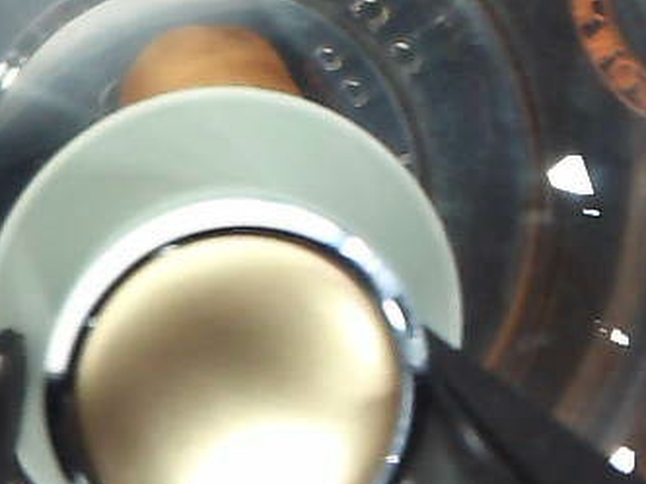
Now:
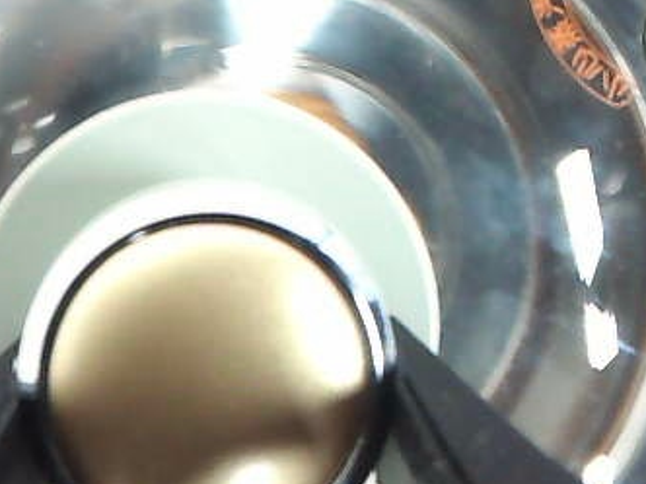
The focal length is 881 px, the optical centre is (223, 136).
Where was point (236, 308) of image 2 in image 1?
moved
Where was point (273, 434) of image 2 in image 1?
moved
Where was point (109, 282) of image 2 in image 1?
moved
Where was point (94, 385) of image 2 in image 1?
moved
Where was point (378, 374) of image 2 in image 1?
on the gripper
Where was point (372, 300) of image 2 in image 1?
moved
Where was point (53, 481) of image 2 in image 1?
on the gripper
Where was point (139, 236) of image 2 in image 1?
moved
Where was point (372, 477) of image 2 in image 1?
on the gripper
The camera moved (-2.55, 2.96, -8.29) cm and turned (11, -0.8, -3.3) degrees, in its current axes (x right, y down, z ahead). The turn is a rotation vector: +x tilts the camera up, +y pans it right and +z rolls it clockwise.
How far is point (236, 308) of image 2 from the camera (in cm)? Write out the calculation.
Match in image 1: it moved, so can't triangulate
Depth ≈ 10.1 cm
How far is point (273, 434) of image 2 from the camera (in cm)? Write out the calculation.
Match in image 1: it moved, so can't triangulate
Depth ≈ 10.1 cm
